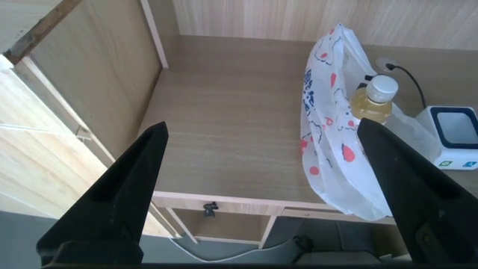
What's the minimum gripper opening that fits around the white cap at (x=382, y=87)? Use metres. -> Around 0.036 m, I'd say.
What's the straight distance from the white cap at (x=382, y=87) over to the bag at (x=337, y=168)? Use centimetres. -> My estimate is 13.8 cm.
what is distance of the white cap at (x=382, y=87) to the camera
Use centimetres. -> Somewhere near 34.1 cm.
